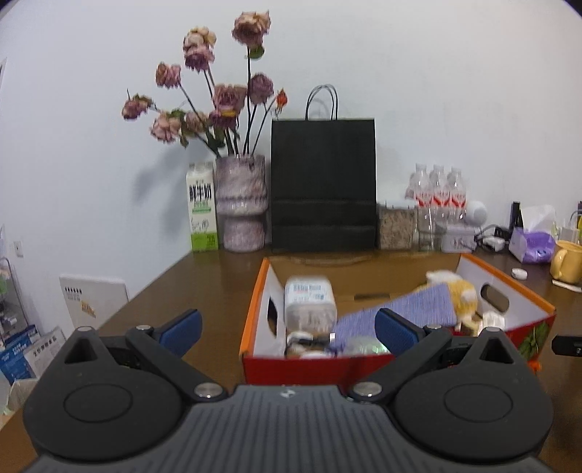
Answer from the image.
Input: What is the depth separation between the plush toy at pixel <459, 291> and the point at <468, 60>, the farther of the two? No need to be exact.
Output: About 0.30 meters.
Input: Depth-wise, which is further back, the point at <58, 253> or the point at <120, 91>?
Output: The point at <58, 253>.
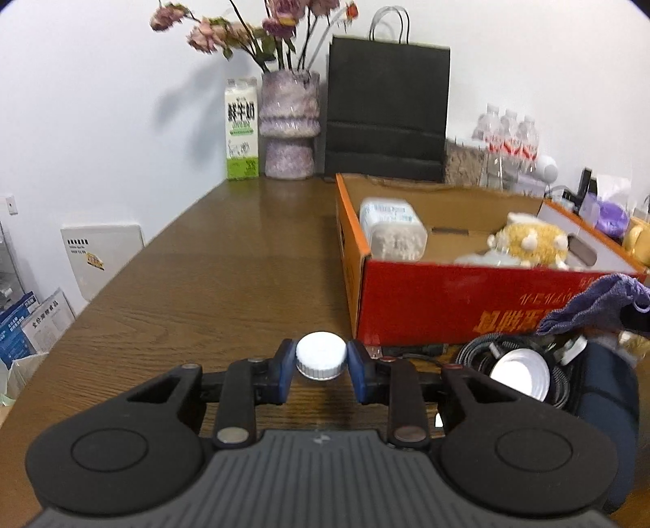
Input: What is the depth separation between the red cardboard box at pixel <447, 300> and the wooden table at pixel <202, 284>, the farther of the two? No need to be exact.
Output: About 0.09 meters.
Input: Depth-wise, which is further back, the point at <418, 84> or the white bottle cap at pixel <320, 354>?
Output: The point at <418, 84>.
